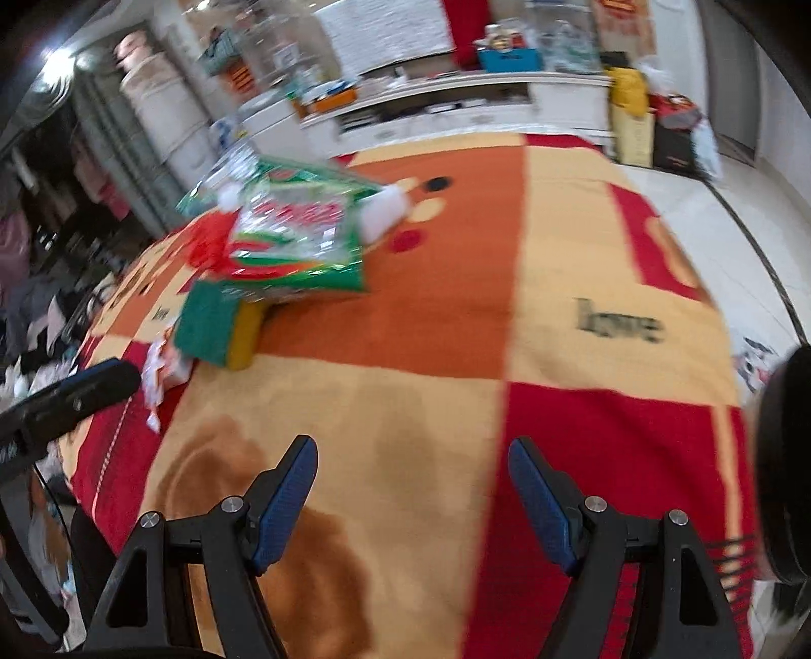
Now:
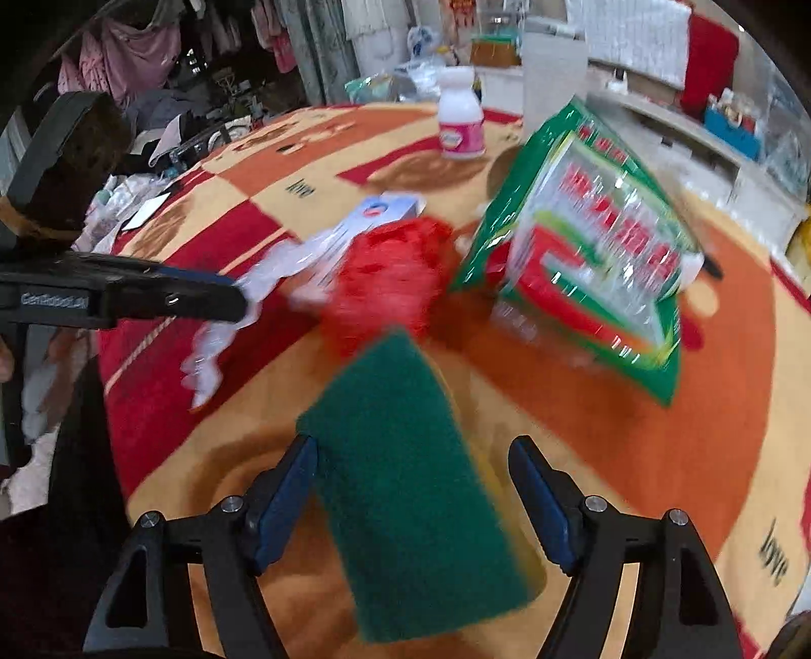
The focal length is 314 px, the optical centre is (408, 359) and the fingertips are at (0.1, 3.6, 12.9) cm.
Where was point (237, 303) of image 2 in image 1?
[133, 376]
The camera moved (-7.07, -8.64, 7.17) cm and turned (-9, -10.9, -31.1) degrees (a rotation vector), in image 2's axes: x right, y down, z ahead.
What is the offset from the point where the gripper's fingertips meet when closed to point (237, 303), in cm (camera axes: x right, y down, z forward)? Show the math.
In image 1: (133, 376)
Lens distortion: too large to triangulate
Estimated depth ≈ 12.9 cm
Right of the camera ≈ -8.0 cm
Down from the camera ≈ -2.6 cm
From the fingertips = (right, down, depth) - fingertips = (-8.0, -2.6, 12.9) - (0.1, 3.6, 12.9) = (-8.1, -6.2, 0.0) cm
Between the fingers? no
